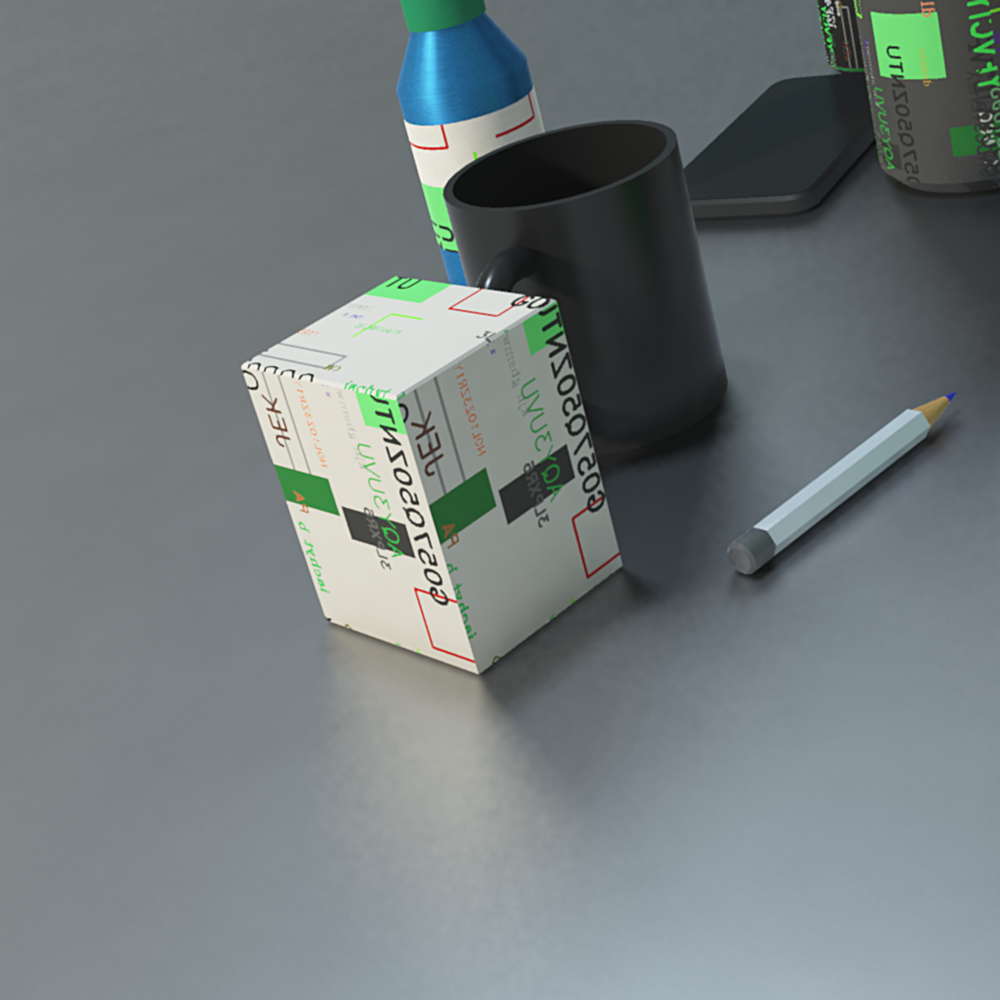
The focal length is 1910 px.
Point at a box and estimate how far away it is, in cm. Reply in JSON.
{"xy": [437, 466], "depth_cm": 46.8}
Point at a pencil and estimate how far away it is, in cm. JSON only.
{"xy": [834, 487], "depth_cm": 51.8}
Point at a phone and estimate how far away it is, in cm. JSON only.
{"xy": [783, 149], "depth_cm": 76.7}
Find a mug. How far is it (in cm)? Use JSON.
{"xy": [601, 268], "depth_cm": 55.8}
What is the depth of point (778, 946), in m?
0.377
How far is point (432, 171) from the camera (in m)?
0.720
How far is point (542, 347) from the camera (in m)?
0.486
